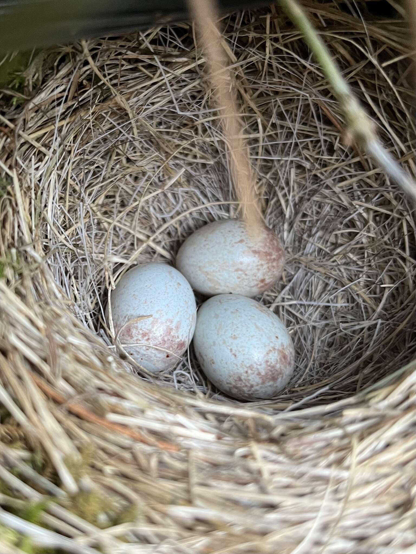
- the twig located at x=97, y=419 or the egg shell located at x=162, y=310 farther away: egg shell
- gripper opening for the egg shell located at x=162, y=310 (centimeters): 1.6
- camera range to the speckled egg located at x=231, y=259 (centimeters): 12.6
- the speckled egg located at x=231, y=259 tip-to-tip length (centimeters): 2.2
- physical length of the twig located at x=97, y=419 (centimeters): 2.2
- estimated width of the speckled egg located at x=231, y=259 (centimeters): 1.5
